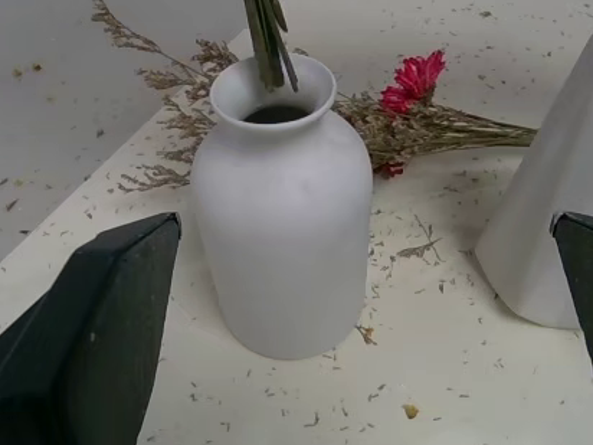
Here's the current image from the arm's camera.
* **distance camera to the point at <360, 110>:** 0.307m
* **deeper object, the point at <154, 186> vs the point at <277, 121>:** the point at <154, 186>
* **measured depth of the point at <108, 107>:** 0.407m
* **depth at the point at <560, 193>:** 0.229m
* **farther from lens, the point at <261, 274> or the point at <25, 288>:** the point at <25, 288>
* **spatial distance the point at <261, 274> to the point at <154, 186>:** 0.150m
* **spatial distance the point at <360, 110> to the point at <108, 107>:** 0.198m
